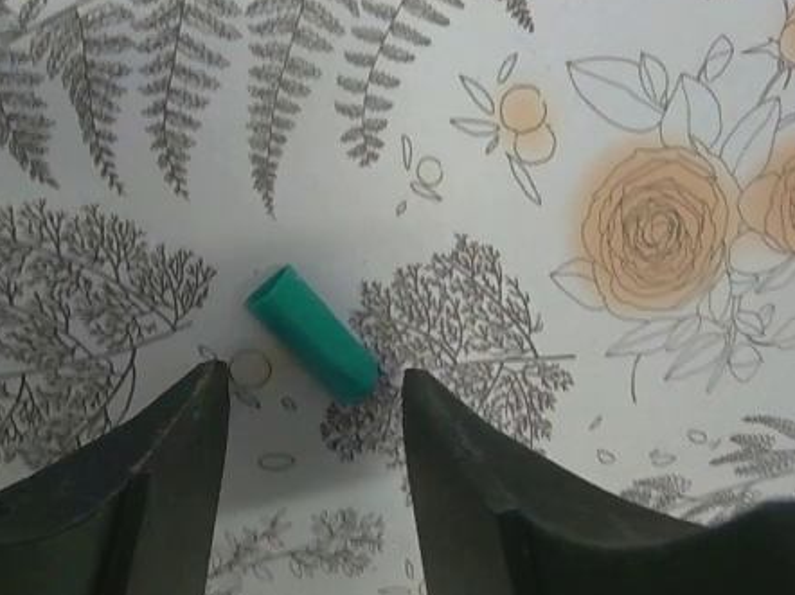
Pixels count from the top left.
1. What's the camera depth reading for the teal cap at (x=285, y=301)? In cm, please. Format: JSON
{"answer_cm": 14.4}
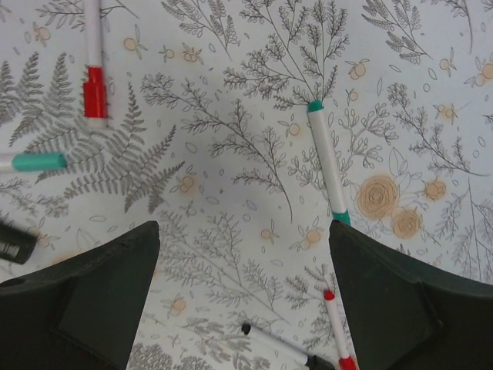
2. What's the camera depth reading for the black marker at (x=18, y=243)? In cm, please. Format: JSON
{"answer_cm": 22.0}
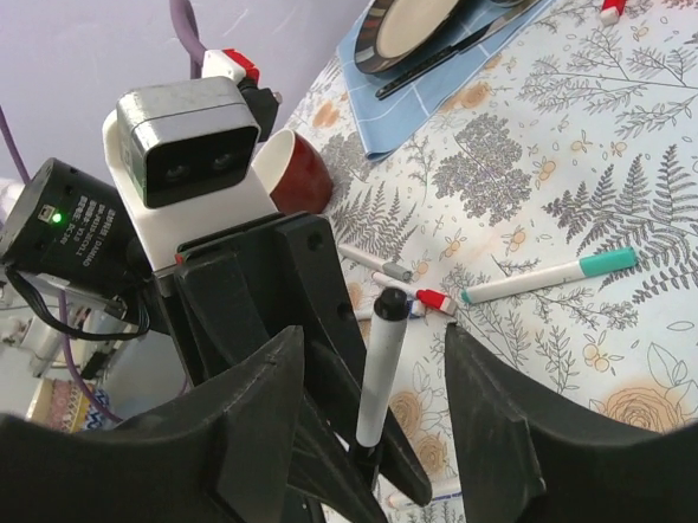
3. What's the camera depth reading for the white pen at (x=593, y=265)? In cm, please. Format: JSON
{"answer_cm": 28.7}
